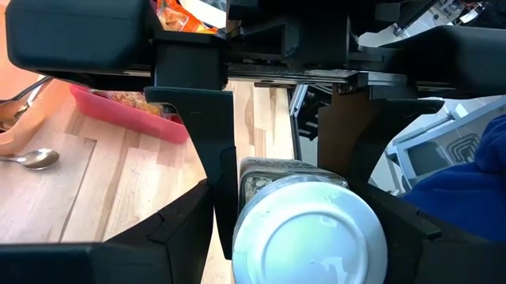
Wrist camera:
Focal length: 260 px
1. Q: how far are the fingertips from the lid at 310,240 (centimeters)?
4.2 cm
